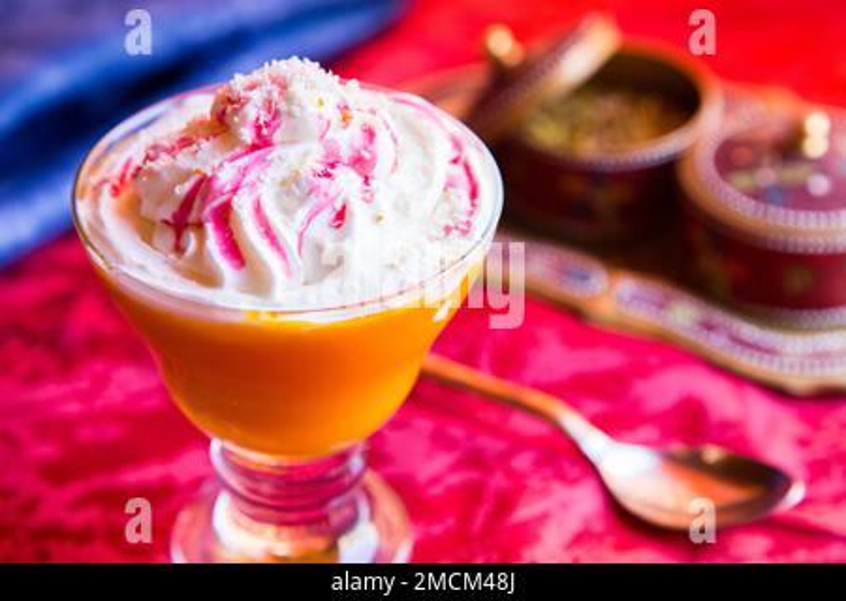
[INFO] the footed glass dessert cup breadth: 9 centimeters
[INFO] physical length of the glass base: 6 centimeters
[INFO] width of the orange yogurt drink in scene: 9 centimeters
